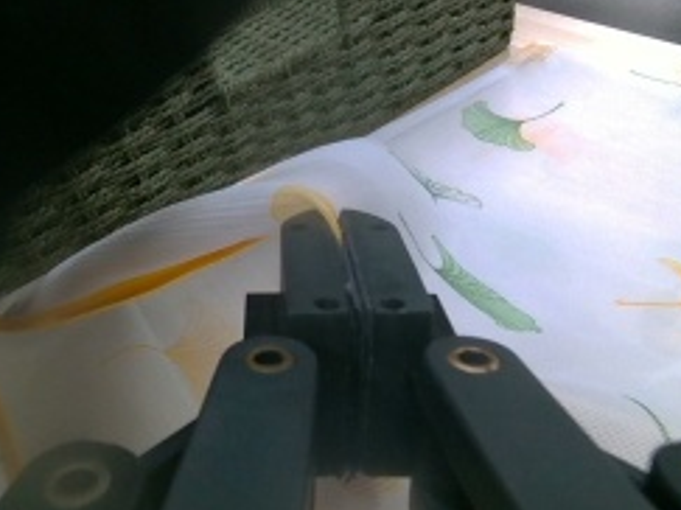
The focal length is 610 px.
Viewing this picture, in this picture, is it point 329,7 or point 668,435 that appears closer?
point 668,435

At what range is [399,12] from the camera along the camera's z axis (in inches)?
13.53

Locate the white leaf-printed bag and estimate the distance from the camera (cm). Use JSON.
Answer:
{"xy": [668, 225], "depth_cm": 29.6}

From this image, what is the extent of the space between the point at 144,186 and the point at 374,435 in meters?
0.234

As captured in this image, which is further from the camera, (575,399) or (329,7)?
(329,7)

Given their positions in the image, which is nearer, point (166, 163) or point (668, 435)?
point (668, 435)

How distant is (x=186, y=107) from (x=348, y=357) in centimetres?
22.8

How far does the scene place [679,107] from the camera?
35.6cm

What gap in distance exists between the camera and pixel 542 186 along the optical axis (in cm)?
32.5

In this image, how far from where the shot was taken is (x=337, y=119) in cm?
35.0

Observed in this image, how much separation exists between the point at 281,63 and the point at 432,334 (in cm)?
25.1

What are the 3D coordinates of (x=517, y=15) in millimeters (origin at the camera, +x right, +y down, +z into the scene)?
(130, -178, 456)

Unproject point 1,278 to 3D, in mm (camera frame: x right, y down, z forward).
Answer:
(-153, 11, 262)

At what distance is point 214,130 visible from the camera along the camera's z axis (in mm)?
298

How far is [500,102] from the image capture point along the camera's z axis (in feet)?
1.253

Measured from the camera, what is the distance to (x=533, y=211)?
1.027 ft

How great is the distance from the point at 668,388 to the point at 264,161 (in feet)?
0.689

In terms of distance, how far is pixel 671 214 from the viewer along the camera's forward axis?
30.1cm
